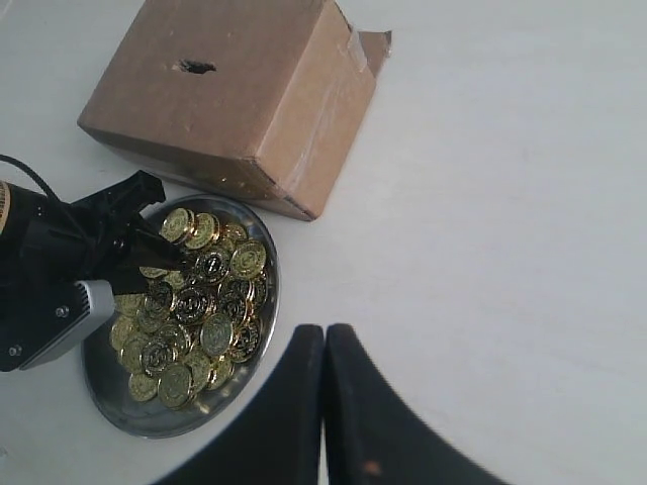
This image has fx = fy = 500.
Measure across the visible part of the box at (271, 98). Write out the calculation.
True size ≈ 21.8 cm
Opposite edges: (124, 37), (356, 133)
Size in the image = √((356 − 124)² + (133 − 37)²) = 251 px
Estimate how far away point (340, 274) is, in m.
0.390
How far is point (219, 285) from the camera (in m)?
0.413
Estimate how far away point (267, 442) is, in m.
0.070
